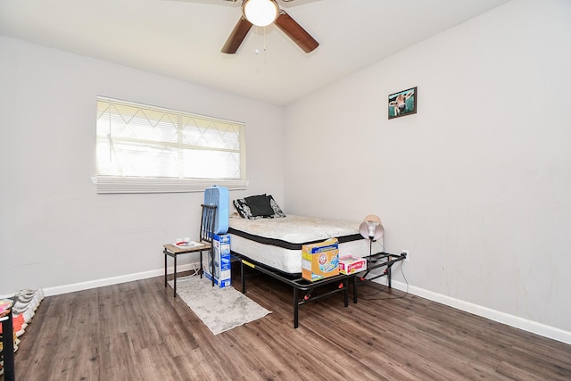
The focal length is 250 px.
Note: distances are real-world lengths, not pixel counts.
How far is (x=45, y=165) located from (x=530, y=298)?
4670 mm

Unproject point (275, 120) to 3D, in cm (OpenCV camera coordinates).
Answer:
(-19, -126, 457)

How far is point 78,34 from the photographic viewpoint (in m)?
2.48

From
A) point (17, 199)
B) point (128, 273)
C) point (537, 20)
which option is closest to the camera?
point (537, 20)

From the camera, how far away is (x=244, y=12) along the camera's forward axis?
5.57 ft

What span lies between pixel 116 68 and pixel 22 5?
984 mm

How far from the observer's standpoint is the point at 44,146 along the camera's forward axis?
8.82 feet

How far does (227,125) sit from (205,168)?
0.80 metres

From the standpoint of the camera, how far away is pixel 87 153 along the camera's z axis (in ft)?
9.55

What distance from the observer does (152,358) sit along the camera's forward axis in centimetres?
168

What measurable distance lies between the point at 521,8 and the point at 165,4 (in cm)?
288

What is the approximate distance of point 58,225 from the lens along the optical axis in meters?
2.74

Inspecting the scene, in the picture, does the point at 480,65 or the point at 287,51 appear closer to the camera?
the point at 480,65

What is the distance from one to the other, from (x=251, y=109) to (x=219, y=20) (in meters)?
1.98

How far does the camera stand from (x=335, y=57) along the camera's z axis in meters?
2.92

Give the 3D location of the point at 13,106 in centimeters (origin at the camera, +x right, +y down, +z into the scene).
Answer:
(-275, -85, 256)

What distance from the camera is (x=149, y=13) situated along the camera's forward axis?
220 centimetres

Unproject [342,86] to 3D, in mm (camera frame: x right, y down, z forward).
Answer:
(782, -1429, 3484)

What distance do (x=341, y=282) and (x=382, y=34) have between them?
2539mm

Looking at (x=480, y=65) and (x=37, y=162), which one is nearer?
(x=480, y=65)

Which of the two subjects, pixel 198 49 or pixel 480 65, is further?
pixel 198 49

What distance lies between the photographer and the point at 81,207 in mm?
2863

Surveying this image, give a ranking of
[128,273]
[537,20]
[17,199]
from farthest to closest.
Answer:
[128,273] → [17,199] → [537,20]
